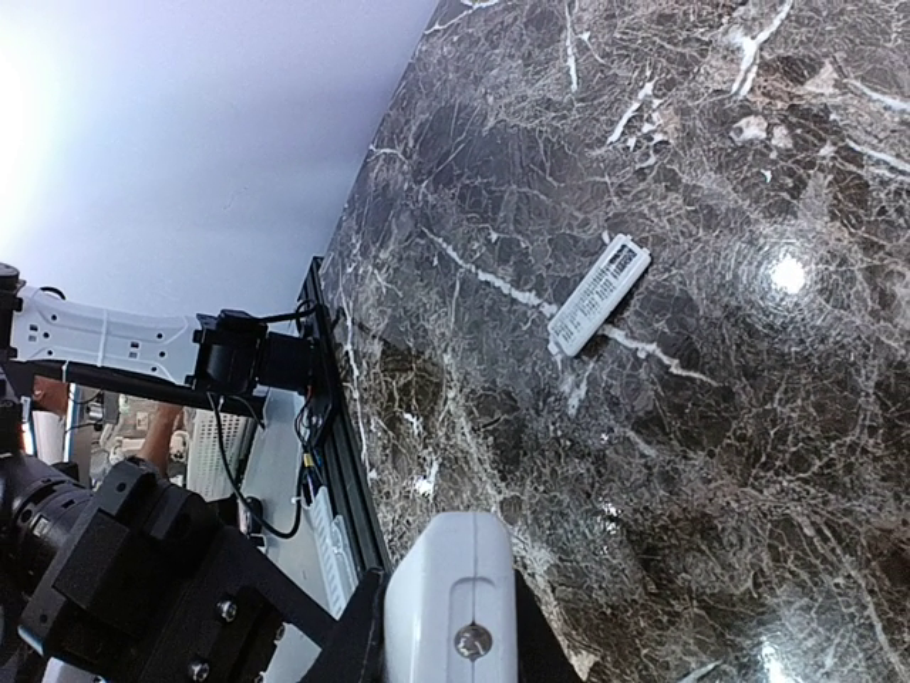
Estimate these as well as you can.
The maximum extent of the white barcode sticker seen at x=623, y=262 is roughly 2.3 inches.
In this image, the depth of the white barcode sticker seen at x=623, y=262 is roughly 7.7 inches.
